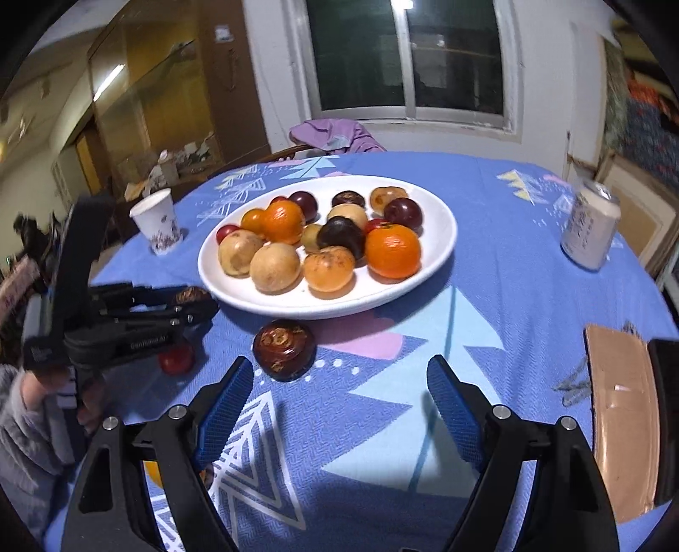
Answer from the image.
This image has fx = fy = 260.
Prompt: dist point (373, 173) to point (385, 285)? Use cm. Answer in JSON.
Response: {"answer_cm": 30.0}

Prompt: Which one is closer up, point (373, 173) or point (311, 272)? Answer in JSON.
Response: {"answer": "point (311, 272)"}

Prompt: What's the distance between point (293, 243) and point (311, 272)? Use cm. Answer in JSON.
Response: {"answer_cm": 8.2}

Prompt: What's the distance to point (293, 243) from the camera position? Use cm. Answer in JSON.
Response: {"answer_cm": 26.3}

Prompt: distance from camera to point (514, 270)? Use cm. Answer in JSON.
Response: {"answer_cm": 21.3}

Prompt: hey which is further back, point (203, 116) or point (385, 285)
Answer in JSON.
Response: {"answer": "point (203, 116)"}

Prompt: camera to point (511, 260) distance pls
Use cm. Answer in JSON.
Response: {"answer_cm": 22.5}

